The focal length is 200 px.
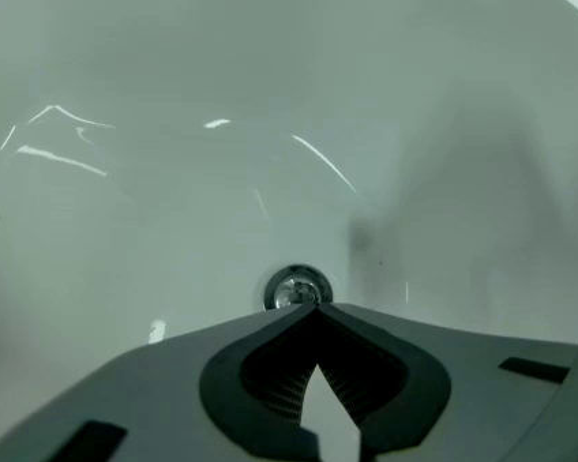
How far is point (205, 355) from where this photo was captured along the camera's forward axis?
0.218 feet

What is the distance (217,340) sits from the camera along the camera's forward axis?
0.076 metres

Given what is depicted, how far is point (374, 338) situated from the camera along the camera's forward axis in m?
0.069

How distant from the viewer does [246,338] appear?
0.077m

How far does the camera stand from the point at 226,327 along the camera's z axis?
86 millimetres

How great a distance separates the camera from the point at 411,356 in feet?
0.181

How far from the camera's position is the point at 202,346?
0.071m

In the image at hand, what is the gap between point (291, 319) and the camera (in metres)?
0.092
